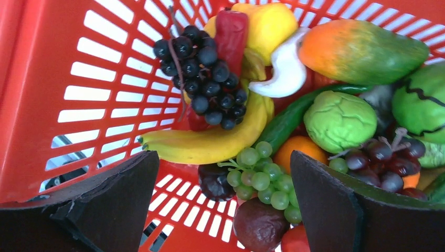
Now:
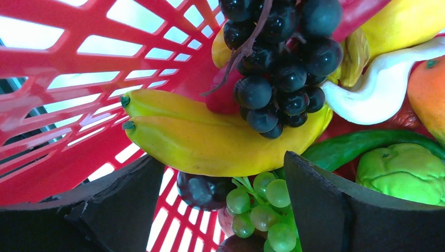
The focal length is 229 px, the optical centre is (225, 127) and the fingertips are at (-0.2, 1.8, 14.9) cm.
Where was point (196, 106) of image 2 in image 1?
[185, 132]
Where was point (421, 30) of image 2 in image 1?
[279, 32]
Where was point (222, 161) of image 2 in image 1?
[205, 151]
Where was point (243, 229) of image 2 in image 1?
[244, 193]
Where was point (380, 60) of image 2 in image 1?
[272, 57]
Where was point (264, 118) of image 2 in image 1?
[212, 115]
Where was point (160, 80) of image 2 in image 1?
[165, 126]
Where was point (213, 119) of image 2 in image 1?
[196, 134]
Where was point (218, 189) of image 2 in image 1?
[223, 179]
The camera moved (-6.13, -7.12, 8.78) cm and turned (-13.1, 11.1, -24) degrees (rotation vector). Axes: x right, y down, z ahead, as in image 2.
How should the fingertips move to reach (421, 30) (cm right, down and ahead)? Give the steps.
Match in image 1: (279, 32)
Lens distortion: small
Corrected for the turn = (279, 32) rotated by (13.1, -11.1, 24) degrees = (286, -4)
Disparity in x = 286 - 421 = -135 px
Pixels from centre = 286 - 225 = 61 px
Depth = (focal length * move right - pixels from centre * move ahead) / disparity = (229 * (-6.13) - 61 * 8.78) / (-135) = (-1403.77 - 535.58) / (-135) = -1939.35 / (-135) = 14.4 cm
Right of the camera ≈ 12.5 cm
Down from the camera ≈ -6.3 cm
Offset = (right, down, depth) - fingertips = (12.5, -6.3, 14.4) - (-0.2, 1.8, 14.9) = (12.7, -8.1, -0.5) cm
Between the fingers? no
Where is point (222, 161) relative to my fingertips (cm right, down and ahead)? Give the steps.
Match in image 1: (205, 151)
Lens distortion: small
Corrected for the turn = (205, 151) rotated by (13.1, -11.1, 24) degrees = (162, 79)
Disparity in y = 79 - 161 = -82 px
Pixels from centre = 79 - 127 = -48 px
Depth = (focal length * move down - pixels from centre * move ahead) / disparity = (229 * (-7.12) - (-48) * 8.78) / (-82) = (-1630.48 - (-421.44)) / (-82) = -1209.04 / (-82) = 14.7 cm
Right of the camera = (x - centre x) * depth / focal length = (222 - 225) * 14.7 / 229 = -0.2 cm
Down from the camera = (y - centre y) * depth / focal length = (161 - 127) * 14.7 / 229 = 2.2 cm
Offset = (right, down, depth) - fingertips = (-0.2, 2.2, 14.7) - (-0.2, 1.8, 14.9) = (0.0, 0.4, -0.2) cm
Between the fingers? yes
